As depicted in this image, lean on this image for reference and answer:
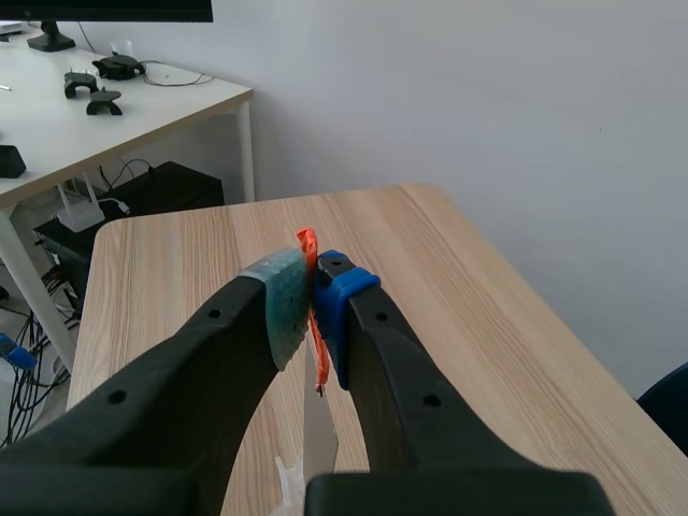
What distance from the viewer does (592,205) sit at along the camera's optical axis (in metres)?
0.86

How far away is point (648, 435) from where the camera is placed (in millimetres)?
452

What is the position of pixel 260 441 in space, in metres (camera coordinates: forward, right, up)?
(0.417, -0.090, -0.185)

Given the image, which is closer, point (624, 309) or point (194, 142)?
point (624, 309)

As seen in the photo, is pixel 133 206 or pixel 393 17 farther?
pixel 133 206

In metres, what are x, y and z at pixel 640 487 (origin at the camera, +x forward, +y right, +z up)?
(0.410, 0.286, -0.229)

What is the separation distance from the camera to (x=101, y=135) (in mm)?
852

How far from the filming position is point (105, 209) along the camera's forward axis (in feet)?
3.51

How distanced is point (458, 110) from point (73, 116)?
836 millimetres

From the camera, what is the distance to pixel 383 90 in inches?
36.99

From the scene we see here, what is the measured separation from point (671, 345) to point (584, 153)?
51.1cm

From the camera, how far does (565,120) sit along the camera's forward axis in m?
0.80

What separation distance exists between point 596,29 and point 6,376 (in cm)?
168.4

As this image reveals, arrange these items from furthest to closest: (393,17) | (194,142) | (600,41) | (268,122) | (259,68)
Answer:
(194,142), (268,122), (259,68), (393,17), (600,41)

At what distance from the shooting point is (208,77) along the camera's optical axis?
113.6cm

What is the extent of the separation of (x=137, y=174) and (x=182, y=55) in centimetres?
37.4

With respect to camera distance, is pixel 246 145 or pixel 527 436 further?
pixel 246 145

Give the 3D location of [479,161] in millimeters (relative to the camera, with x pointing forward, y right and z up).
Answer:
(926, 285, 208)

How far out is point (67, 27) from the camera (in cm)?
126.4

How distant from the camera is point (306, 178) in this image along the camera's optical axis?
3.928 ft

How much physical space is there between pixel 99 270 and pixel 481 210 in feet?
2.58

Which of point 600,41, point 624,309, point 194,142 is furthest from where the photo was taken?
point 194,142

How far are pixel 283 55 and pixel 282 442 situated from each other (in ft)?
2.95
